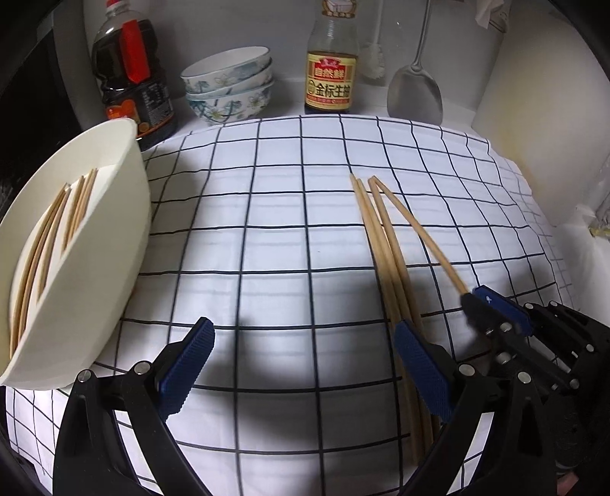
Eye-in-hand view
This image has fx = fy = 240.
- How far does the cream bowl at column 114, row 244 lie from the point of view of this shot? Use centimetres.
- Roughly 10.6 centimetres.
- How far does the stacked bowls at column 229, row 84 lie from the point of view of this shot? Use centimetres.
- Roughly 19.7 centimetres.
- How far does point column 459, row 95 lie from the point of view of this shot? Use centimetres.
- Roughly 29.8 centimetres.
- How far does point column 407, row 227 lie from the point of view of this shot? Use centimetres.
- Roughly 18.3 centimetres.
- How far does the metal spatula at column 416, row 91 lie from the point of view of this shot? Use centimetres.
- Roughly 23.3 centimetres.
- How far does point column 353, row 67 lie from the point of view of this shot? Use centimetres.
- Roughly 21.3 centimetres.
